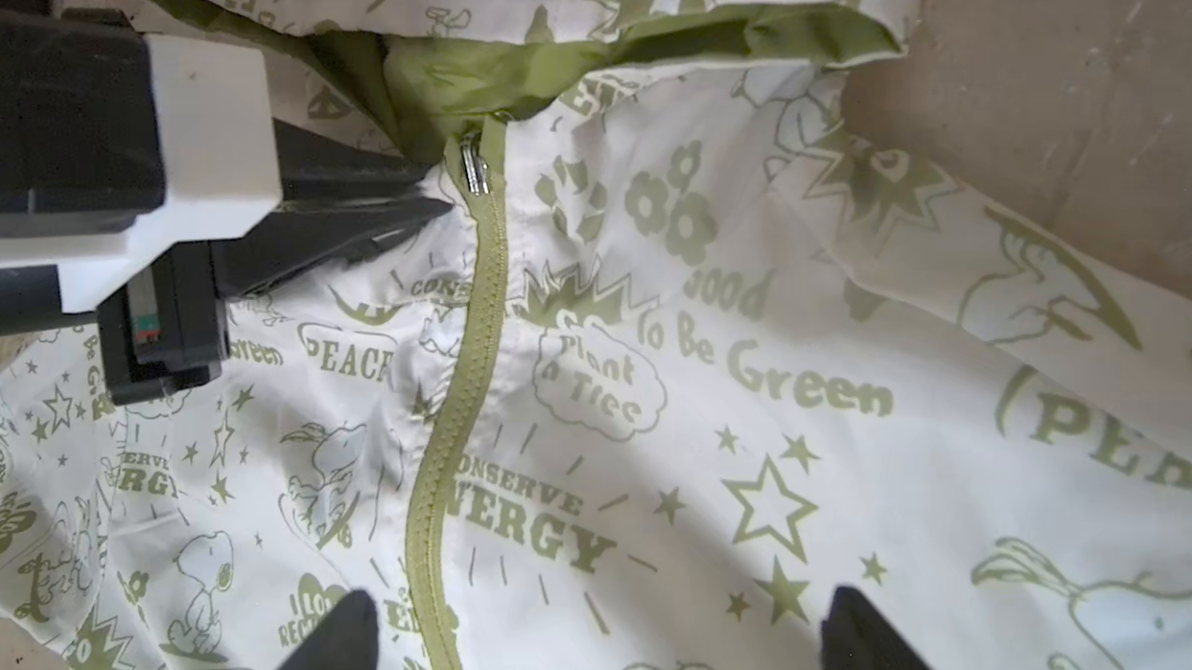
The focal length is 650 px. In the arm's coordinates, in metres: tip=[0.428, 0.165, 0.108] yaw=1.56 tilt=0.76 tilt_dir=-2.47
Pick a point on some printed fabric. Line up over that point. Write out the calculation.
Printed fabric: pixel (723, 375)
Spot straight below the gripper: (764, 504)
Gap right in the picture ~ -0.007 m
Gap up in the picture ~ 0.031 m
Picture right, in the arm's axes = (cos(yaw), sin(yaw)) = (cos(1.56), sin(1.56)) = (0.011, 1.000)
Picture up, in the arm's axes = (-sin(yaw), cos(yaw)) = (-1.000, 0.011)
Move = gap right * picture right + gap up * picture up = -0.007 * (0.011, 1.000) + 0.031 * (-1.000, 0.011) = (-0.031, -0.007) m
New position = tip + move = (0.428, 0.165) + (-0.031, -0.007) = (0.397, 0.158) m
Length of the move = sqrt((-0.031)**2 + (-0.007)**2) = 0.032 m
Already lined up (within 0.02 m)? 0.032 >= 0.02, so no
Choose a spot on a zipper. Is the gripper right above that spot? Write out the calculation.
Zipper: pixel (479, 183)
Spot straight below the gripper: (764, 504)
Gap right in the picture ~ -0.091 m
Gap up in the picture ~ 0.086 m
Picture right, in the arm's axes = (cos(yaw), sin(yaw)) = (cos(1.56), sin(1.56)) = (0.011, 1.000)
Picture up, in the arm's axes = (-sin(yaw), cos(yaw)) = (-1.000, 0.011)
Move = gap right * picture right + gap up * picture up = -0.091 * (0.011, 1.000) + 0.086 * (-1.000, 0.011) = (-0.087, -0.090) m
New position = tip + move = (0.428, 0.165) + (-0.087, -0.090) = (0.341, 0.075) m
Length of the move = sqrt((-0.087)**2 + (-0.090)**2) = 0.125 m
Lined up (within 0.02 m)? 0.125 >= 0.02, so no
